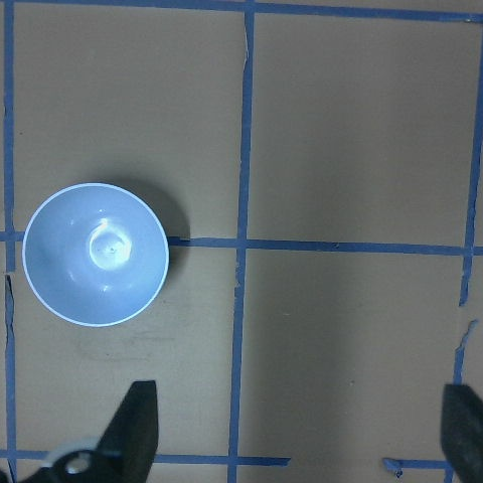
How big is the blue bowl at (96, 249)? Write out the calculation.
True size: about 13.7 cm
Edges: (22, 255), (168, 255)
Size in pixels = 168 - 22 = 146 px
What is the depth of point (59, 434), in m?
0.516
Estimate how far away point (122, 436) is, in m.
0.117
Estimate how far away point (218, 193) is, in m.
0.492
